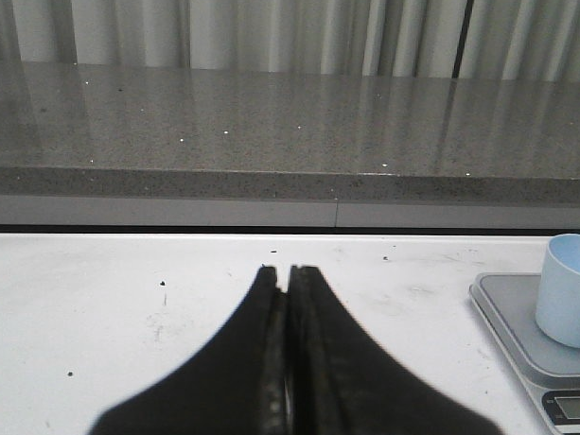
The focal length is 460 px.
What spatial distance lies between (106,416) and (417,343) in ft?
1.498

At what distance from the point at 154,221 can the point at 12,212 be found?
18.5cm

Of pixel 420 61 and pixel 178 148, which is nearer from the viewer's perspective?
pixel 178 148

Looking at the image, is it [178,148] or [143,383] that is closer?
[143,383]

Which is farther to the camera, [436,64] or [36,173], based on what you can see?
[436,64]

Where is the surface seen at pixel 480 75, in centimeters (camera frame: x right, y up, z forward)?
(48.8, 36.5, 117.9)

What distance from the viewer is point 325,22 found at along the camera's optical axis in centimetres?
108.0

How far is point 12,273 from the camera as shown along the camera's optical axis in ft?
1.813

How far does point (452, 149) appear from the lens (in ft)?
2.309

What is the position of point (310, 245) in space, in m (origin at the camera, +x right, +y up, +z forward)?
(0.028, -0.038, 0.631)

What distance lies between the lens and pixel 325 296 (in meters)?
0.103

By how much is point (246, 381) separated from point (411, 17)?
1173 mm

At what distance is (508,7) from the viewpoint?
1102 mm

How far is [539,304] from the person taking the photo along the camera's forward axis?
442mm

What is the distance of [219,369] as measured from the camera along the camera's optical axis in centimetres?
7.3

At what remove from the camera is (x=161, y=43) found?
43.87 inches

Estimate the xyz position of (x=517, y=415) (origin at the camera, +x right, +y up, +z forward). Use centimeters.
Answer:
(19.4, -16.9, 40.7)

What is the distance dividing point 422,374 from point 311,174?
0.918ft

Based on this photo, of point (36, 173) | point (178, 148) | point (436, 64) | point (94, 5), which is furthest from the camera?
point (436, 64)

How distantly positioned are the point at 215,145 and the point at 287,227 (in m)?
0.167

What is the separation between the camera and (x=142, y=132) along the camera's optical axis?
722 millimetres

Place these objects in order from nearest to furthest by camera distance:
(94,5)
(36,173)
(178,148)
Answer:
(36,173) < (178,148) < (94,5)

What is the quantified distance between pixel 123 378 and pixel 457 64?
1076mm
